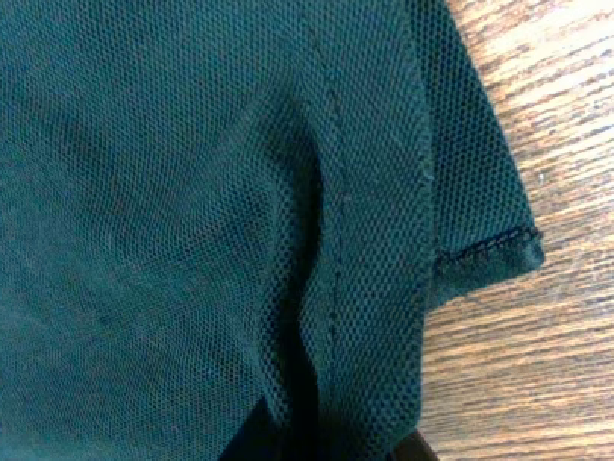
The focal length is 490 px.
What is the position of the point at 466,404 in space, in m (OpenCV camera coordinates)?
(0.030, 0.033, 0.092)

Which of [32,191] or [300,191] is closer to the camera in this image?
[300,191]

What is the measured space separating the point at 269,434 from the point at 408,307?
0.091 feet

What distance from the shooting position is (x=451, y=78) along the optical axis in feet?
0.230

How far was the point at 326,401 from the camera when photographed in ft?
0.263

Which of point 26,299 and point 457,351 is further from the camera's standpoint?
point 26,299

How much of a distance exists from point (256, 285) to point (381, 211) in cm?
2.8

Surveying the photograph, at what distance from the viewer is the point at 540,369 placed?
85 millimetres

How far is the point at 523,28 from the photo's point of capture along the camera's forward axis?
6.6 centimetres

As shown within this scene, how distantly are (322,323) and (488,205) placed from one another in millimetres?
33

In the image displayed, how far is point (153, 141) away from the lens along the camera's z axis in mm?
90

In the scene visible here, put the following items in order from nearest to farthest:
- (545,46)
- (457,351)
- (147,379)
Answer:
(545,46) < (457,351) < (147,379)

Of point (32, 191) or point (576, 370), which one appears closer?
point (576, 370)

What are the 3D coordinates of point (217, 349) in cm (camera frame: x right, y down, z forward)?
(-1.8, 2.4, 10.0)

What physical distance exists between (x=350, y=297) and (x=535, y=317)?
32 mm

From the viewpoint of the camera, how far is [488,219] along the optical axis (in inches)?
2.96

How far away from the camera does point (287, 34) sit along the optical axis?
0.243ft

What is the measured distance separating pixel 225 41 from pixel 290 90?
0.013m

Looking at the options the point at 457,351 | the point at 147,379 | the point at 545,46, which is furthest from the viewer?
the point at 147,379

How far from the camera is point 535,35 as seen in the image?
0.217ft

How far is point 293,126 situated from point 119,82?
0.111 feet

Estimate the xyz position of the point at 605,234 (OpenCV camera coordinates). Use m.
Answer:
(0.046, 0.001, 0.073)

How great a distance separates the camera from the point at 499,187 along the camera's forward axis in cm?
7.3
